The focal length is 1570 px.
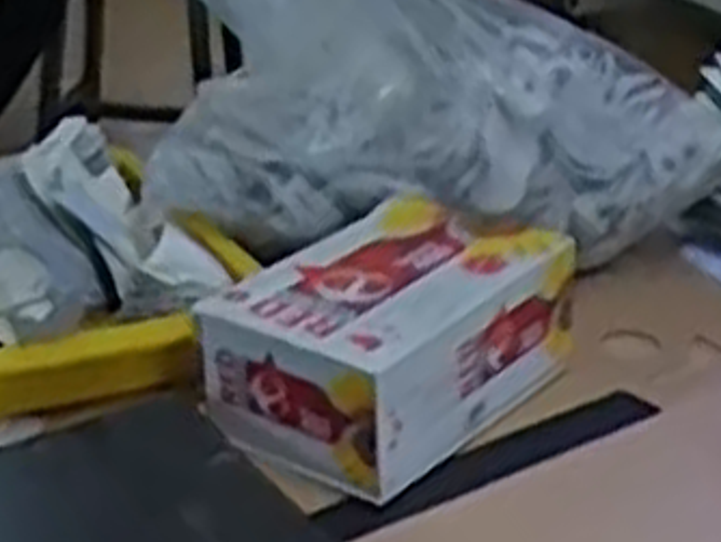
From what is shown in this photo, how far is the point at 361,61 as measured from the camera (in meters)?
0.817

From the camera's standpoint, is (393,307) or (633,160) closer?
(393,307)

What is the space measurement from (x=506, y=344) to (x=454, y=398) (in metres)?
0.039

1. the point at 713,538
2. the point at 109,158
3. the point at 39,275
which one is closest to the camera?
the point at 713,538

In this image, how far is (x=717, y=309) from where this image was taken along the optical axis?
844mm

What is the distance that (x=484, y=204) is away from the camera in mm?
803

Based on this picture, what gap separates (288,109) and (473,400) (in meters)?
0.196

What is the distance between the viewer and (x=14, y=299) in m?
0.775

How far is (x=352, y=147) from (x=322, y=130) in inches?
0.72

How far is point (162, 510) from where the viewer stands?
2.101 ft

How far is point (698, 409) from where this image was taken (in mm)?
758

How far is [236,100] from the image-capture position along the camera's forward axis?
32.23 inches

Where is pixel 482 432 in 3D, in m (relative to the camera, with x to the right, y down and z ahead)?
(0.057, 0.075, 0.731)

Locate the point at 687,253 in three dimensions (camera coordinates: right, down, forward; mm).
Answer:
(186, -10, 889)

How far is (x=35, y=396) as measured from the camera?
725mm

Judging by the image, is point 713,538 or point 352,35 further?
point 352,35

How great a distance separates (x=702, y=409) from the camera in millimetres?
757

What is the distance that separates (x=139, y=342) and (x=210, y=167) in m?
0.132

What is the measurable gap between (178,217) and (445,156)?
0.143 meters

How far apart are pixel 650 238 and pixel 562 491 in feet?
0.769

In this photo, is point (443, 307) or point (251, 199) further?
point (251, 199)

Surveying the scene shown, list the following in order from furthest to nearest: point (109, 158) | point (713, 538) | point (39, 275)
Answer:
point (109, 158) > point (39, 275) > point (713, 538)

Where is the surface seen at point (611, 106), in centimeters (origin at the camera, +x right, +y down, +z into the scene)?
(13.4, -8.8, 83.6)
